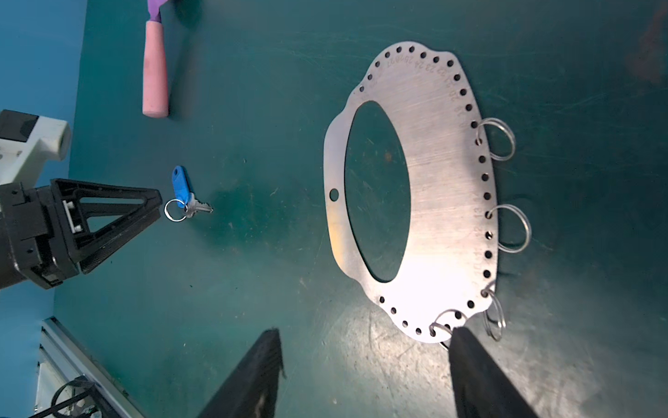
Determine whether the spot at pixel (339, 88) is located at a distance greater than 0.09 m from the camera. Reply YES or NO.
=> YES
